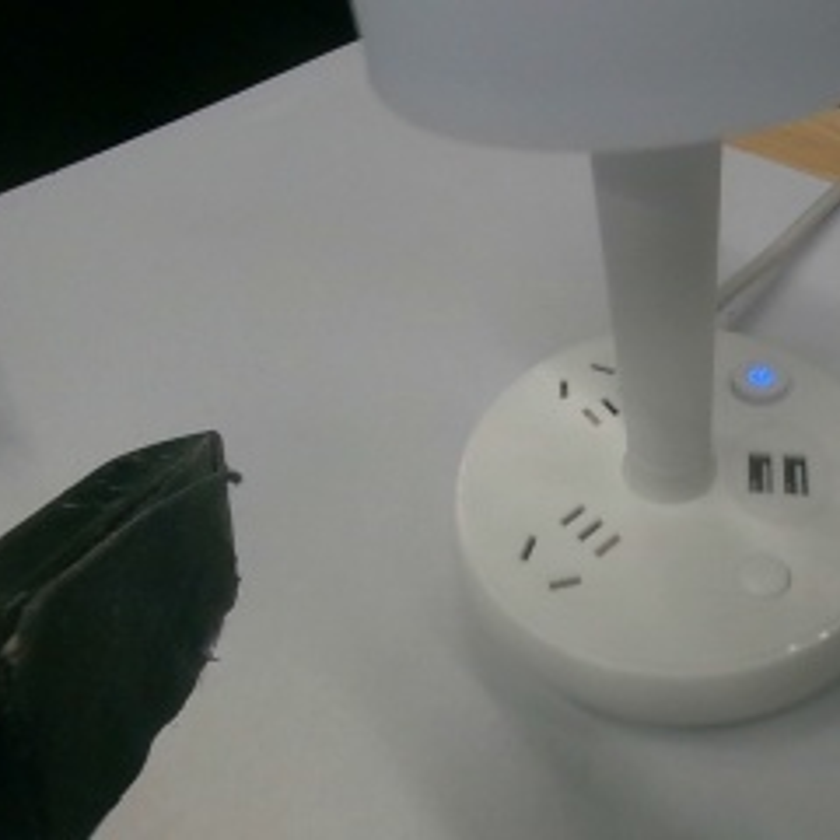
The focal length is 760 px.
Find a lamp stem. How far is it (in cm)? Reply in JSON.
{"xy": [663, 183], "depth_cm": 13.0}
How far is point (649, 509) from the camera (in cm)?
19.2
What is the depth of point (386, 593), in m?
0.22
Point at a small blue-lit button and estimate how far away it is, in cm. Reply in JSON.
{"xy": [757, 383], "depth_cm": 21.5}
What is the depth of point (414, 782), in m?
0.18
